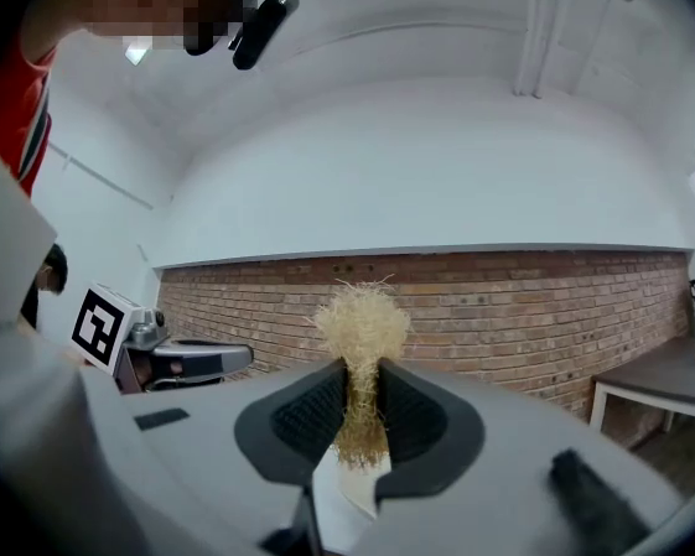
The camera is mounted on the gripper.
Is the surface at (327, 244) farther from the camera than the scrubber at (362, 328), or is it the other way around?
surface at (327, 244)

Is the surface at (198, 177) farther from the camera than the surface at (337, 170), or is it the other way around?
surface at (198, 177)

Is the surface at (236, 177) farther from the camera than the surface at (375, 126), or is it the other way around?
surface at (236, 177)

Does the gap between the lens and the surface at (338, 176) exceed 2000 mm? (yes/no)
no

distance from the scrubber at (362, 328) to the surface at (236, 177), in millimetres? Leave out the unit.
1894

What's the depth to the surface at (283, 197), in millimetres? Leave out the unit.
1132

